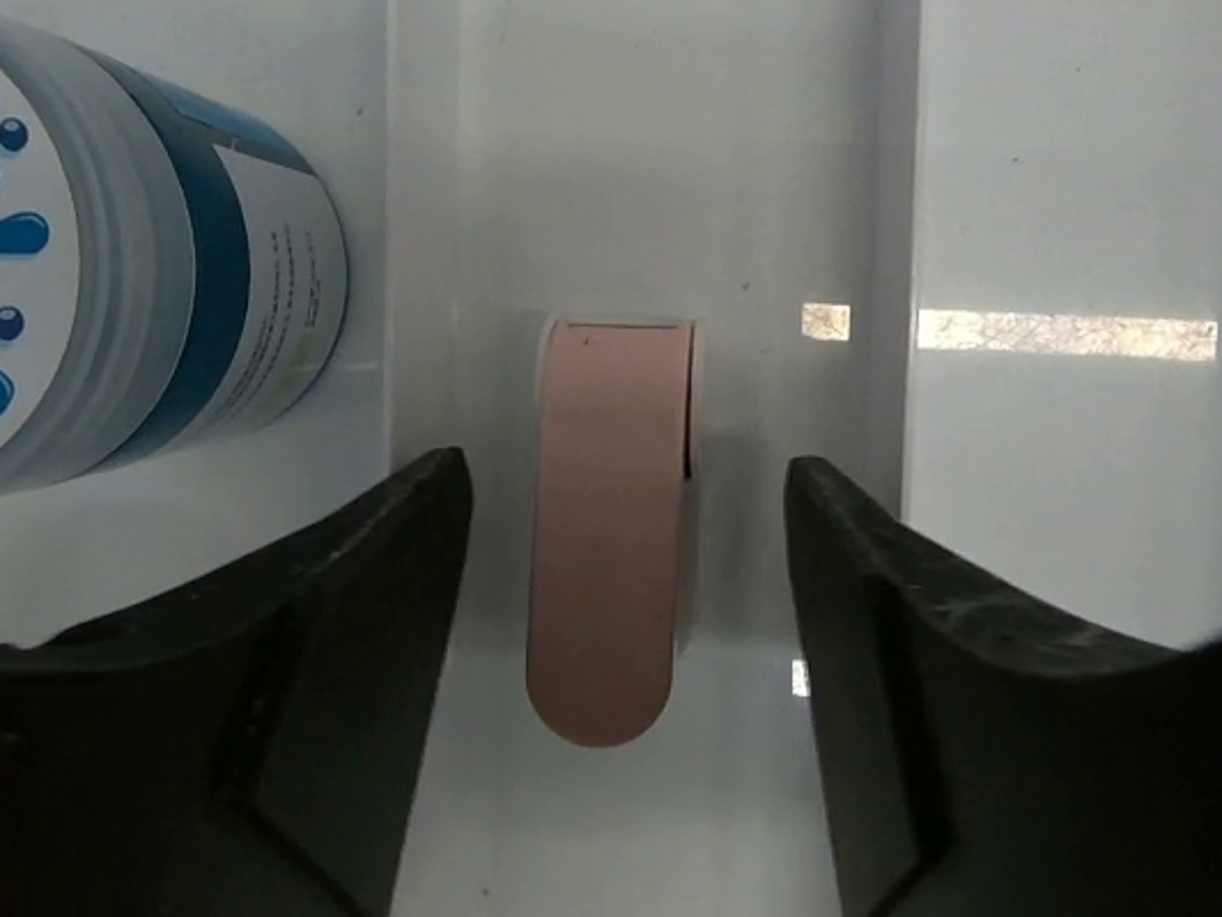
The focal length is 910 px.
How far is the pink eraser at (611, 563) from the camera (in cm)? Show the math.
Actual size ≈ 6.3 cm
Edge pixels: (604, 746), (622, 324)
Size in the image = √((622 - 604)² + (746 - 324)²) = 422 px
Distance from the camera = focal length × actual size / size in the image = 910 × 6.3 / 422 = 13.6 cm
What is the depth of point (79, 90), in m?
0.107
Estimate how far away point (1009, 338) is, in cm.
16.1
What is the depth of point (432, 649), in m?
0.129
